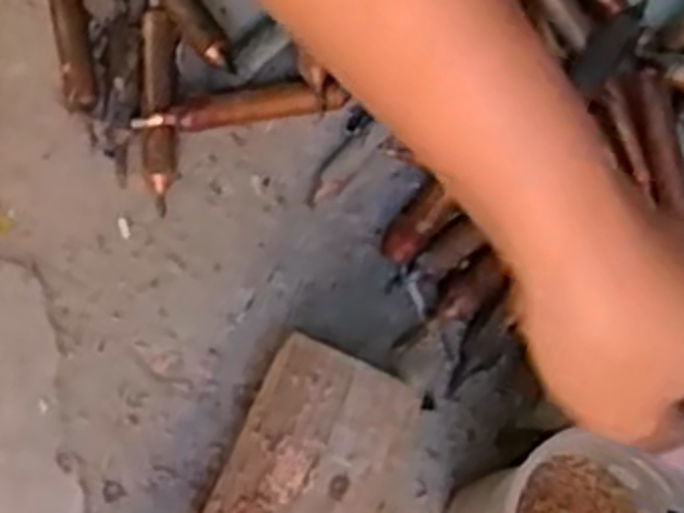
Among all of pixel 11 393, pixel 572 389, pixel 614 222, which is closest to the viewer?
pixel 614 222

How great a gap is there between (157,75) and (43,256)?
11.5 centimetres

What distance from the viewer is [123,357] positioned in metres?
0.59

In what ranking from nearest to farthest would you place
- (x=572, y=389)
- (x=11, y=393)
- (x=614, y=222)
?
(x=614, y=222) → (x=572, y=389) → (x=11, y=393)

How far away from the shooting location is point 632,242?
0.33 m

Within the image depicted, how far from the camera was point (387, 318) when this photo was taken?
61.9 centimetres

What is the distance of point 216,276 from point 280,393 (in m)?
0.09

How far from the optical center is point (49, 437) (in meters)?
0.57

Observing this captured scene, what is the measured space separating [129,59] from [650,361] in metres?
0.35

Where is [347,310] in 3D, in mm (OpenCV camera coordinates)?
(2, 28, 618)

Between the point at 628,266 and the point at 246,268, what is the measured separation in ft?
1.01

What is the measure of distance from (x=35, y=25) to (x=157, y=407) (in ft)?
0.72

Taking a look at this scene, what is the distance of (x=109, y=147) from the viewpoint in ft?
2.01

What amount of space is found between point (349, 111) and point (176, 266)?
0.13 metres

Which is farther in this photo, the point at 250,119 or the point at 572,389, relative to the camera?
the point at 250,119

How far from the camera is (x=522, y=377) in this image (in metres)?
0.63

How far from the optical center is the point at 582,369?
1.191ft

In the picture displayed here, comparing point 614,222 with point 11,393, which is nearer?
point 614,222

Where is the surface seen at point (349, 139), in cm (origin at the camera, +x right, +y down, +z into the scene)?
(0.4, -6.4, 63.2)

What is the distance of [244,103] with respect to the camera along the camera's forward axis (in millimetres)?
608

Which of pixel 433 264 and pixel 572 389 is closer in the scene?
pixel 572 389

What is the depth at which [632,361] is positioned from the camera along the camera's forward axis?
35.5cm

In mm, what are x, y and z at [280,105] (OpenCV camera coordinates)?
(-33, -81, 618)
